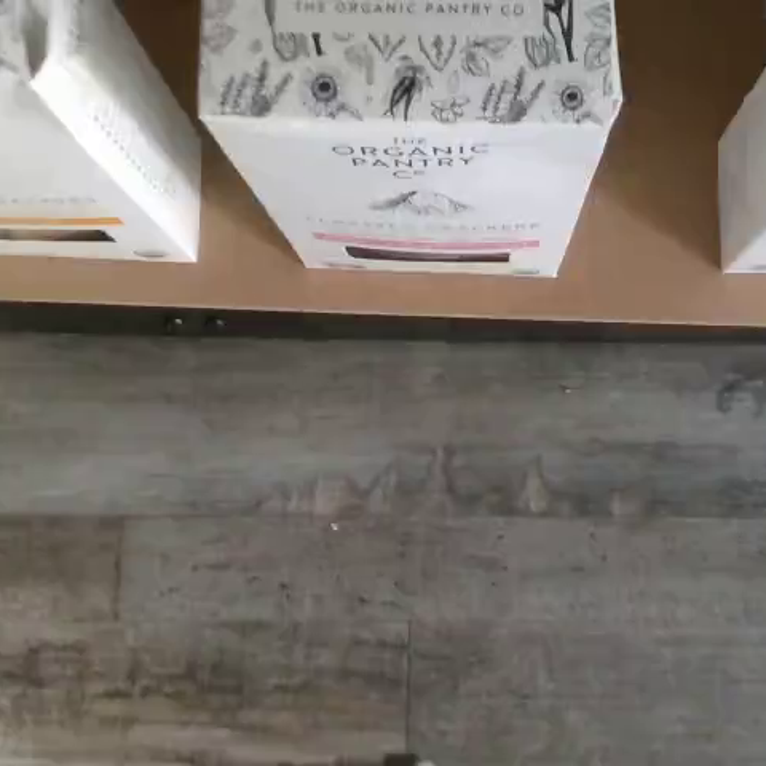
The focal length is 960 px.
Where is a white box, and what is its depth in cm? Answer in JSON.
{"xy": [409, 134], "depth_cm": 28.4}
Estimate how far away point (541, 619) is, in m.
0.505
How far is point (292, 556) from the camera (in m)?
0.506
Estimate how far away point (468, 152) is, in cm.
29.7
